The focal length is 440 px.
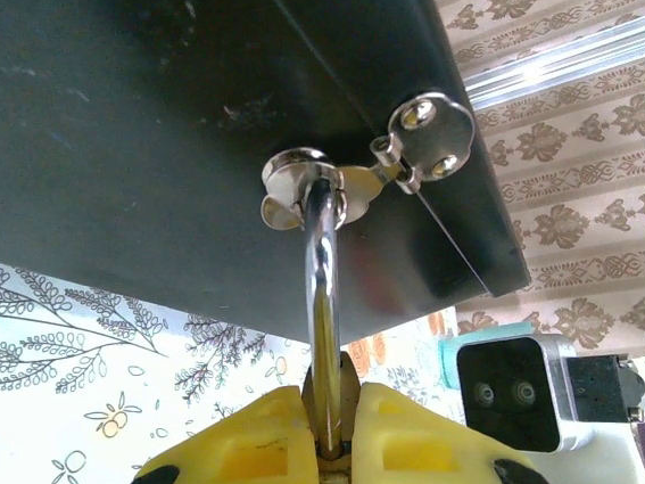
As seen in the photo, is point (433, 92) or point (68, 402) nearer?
point (433, 92)

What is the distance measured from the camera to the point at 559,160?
667 millimetres

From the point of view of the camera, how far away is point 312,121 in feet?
0.227

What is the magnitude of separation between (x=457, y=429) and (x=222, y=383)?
5.09 inches

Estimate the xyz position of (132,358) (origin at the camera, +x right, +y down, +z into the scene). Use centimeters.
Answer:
(-6.2, 3.8, 14.5)

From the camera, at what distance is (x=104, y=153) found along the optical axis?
70mm

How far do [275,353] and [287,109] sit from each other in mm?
169

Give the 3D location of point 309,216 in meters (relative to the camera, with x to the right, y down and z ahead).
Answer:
(-0.002, -0.004, 0.070)

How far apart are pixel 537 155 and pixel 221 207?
2.318 feet

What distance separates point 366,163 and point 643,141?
71.2 cm

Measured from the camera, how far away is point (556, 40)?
669mm

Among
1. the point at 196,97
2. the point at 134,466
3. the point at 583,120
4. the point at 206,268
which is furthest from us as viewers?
the point at 583,120

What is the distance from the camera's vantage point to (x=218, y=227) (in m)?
0.094

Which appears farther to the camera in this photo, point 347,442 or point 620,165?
point 620,165

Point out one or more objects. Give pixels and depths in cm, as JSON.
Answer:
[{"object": "padlock", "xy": [322, 267], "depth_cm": 6.3}, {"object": "box", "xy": [165, 101], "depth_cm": 6.3}, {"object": "metal hasp", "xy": [302, 187], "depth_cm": 7.8}]

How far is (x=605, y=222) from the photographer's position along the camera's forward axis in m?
0.612

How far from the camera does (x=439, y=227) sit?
10.9 centimetres

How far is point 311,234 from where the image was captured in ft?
0.219
